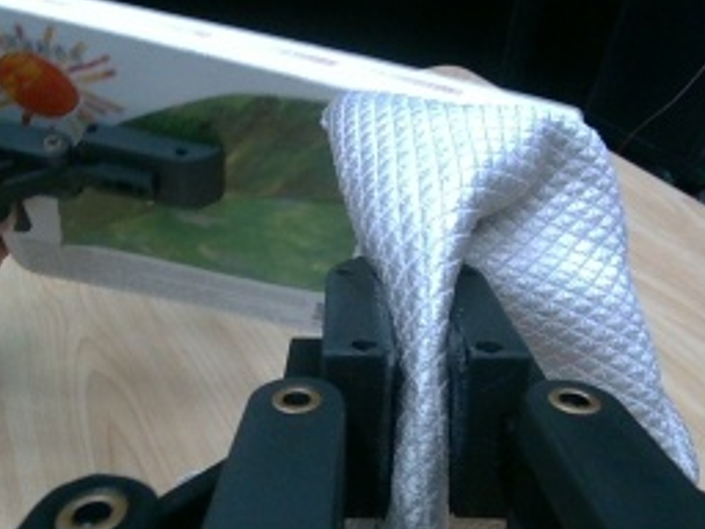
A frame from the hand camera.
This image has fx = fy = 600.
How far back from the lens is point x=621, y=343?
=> 11.2 cm
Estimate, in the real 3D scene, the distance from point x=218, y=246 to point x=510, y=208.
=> 12.2 cm
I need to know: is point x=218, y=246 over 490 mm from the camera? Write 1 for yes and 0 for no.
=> 0
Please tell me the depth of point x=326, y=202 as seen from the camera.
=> 19.0 cm
